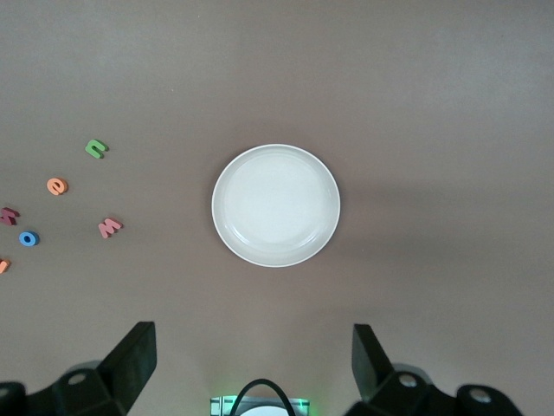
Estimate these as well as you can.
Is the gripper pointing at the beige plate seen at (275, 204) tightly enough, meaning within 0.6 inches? No.
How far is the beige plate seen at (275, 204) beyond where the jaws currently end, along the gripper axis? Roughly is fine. Approx. 15 inches.
